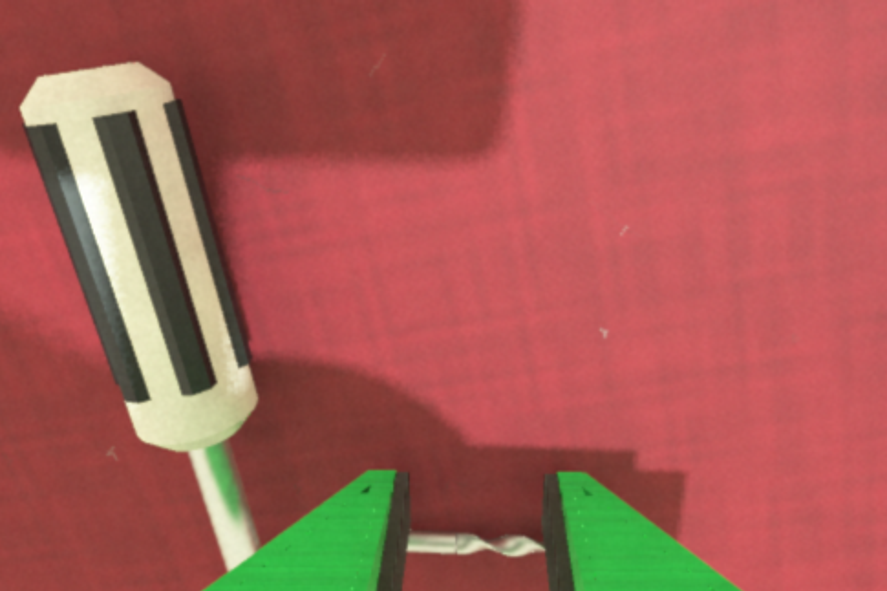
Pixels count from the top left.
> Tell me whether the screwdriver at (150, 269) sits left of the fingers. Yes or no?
yes
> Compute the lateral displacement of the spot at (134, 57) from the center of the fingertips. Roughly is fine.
Close to 0.05 metres left.
